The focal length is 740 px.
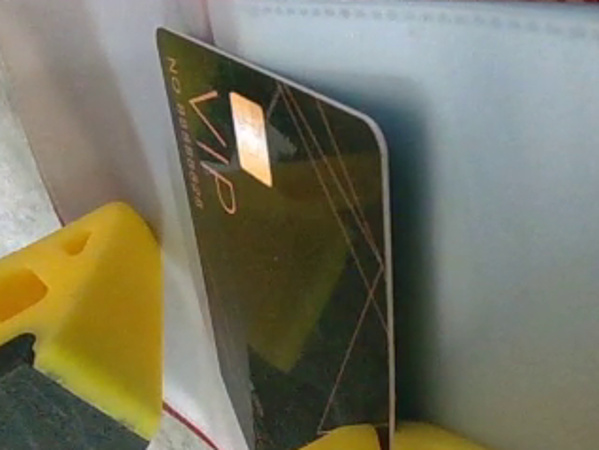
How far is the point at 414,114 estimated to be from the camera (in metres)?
0.073

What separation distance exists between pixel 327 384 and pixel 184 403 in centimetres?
7.6

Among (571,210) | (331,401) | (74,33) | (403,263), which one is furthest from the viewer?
(74,33)

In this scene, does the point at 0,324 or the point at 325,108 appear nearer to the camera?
the point at 325,108

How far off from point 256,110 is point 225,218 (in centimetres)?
2.6

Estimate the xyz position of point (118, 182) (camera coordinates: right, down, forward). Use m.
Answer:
(-0.035, -0.009, 0.148)

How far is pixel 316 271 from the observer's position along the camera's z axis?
9.6cm

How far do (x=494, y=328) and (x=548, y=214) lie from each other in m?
0.017

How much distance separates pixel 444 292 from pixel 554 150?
0.96 inches

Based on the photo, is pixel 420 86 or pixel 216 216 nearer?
pixel 420 86

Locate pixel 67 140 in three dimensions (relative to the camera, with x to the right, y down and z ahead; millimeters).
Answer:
(-45, -17, 149)

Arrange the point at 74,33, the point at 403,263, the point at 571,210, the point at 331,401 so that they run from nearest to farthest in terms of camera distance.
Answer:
the point at 571,210 → the point at 403,263 → the point at 331,401 → the point at 74,33

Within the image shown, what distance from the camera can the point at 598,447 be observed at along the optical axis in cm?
6.8

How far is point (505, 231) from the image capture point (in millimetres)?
68

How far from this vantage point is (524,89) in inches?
2.36

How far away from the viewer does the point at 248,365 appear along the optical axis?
0.128 meters

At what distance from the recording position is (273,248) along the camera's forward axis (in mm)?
105

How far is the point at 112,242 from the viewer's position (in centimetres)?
13.8

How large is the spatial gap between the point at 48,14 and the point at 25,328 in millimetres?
54

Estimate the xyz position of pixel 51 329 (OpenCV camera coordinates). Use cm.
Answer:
(-3.9, 1.6, 12.2)

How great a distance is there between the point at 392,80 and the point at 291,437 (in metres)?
0.068

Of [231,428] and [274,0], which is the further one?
[231,428]

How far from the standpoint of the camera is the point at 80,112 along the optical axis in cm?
14.3
